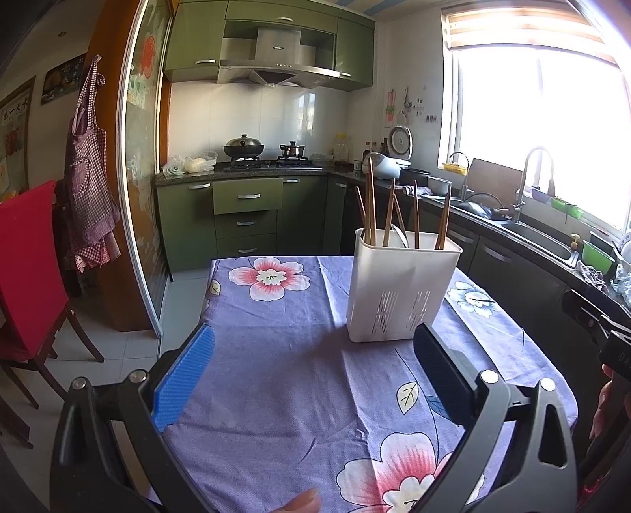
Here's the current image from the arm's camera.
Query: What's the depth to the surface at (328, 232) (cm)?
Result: 193.4 cm.
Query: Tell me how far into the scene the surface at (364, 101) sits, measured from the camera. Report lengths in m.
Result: 1.919 m.
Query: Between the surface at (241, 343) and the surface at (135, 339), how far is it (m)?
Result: 1.273 m.
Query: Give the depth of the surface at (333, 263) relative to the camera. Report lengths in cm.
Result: 57.1 cm.
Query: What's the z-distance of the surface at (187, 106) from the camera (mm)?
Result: 1568 mm.
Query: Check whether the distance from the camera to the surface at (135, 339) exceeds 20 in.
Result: Yes.
